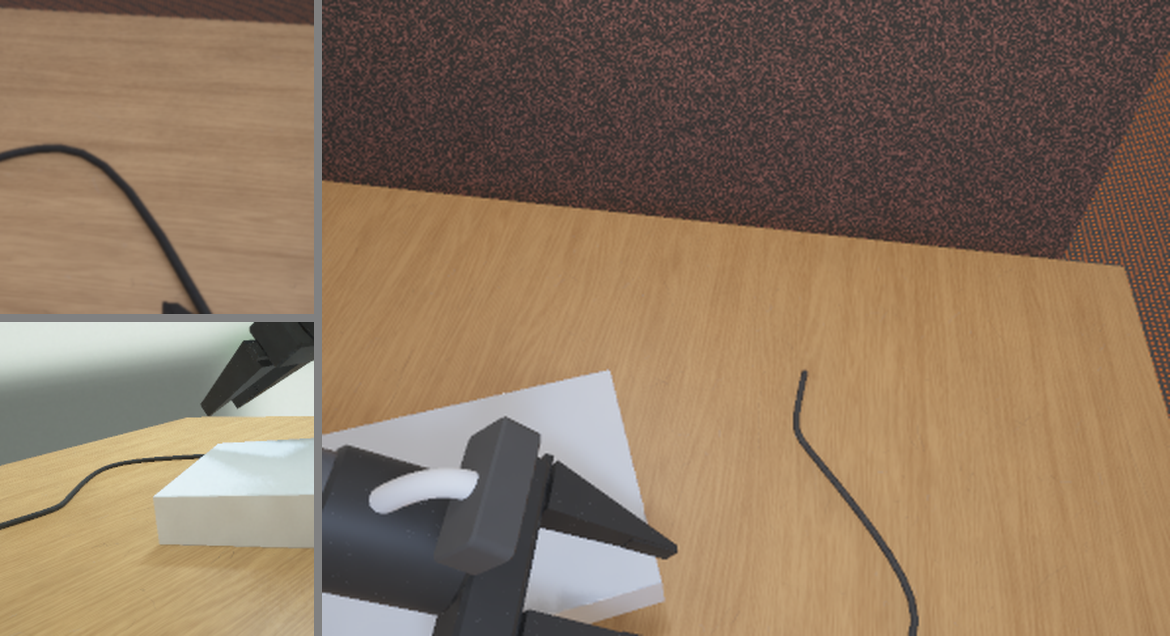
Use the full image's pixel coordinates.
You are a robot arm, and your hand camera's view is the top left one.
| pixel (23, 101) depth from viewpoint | 35.2 cm |
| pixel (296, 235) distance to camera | 27.9 cm |
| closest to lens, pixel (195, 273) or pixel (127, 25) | Pixel (195, 273) |
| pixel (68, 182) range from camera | 28.9 cm |
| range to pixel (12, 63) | 39.5 cm |
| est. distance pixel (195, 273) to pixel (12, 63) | 26.1 cm |
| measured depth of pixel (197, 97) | 38.3 cm |
